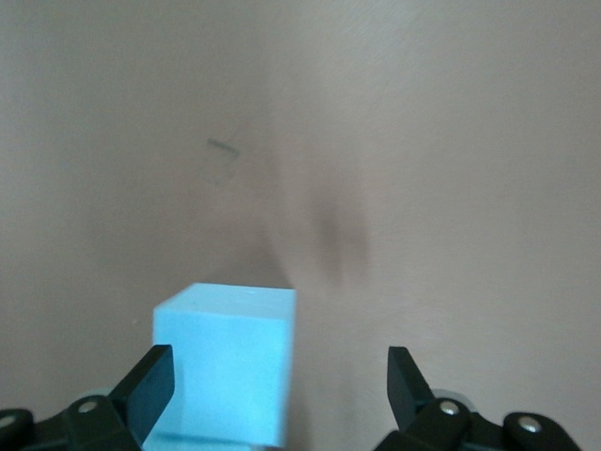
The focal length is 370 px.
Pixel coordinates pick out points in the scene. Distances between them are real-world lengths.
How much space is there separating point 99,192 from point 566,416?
31.5 centimetres

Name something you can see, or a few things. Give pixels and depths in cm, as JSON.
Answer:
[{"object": "light blue block", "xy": [230, 361], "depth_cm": 16.2}]

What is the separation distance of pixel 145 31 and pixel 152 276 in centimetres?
14.6

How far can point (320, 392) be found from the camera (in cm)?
22.4

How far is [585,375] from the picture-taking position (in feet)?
0.710

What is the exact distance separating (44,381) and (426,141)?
280 mm

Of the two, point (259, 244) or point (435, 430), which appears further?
point (259, 244)

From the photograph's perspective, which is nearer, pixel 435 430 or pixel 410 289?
pixel 435 430

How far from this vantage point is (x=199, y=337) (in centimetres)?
16.1

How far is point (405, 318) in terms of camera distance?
0.717ft

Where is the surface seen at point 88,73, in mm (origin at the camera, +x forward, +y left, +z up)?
(216, 128, 93)

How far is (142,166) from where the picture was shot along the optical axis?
218 mm

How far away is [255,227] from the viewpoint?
0.218 m

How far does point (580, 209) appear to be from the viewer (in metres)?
0.210

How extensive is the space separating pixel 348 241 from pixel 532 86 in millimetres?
137

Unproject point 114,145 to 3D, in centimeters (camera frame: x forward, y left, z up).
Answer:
(21.8, 11.4, 5.1)

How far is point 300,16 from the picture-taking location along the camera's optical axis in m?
0.208
